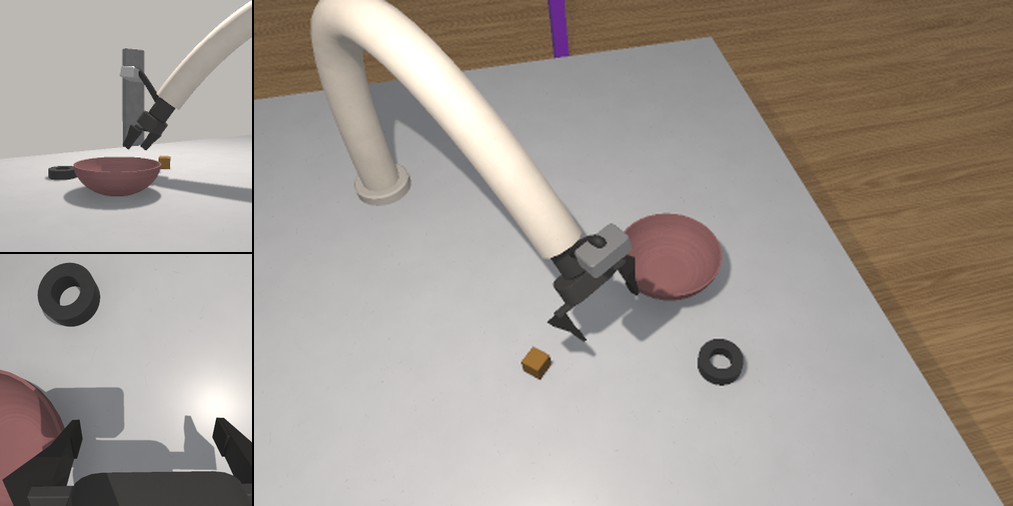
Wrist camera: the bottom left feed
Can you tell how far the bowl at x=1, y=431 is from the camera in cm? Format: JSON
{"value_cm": 22.7}
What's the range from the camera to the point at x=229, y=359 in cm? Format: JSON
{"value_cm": 19.8}
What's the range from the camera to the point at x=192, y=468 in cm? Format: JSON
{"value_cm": 19.2}
